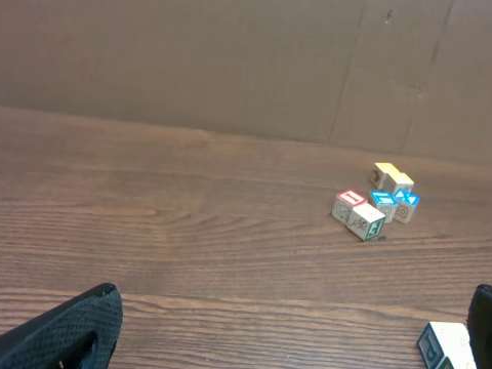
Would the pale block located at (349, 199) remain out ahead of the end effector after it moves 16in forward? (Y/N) N
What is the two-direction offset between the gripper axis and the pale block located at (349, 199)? right by 73mm and down by 126mm
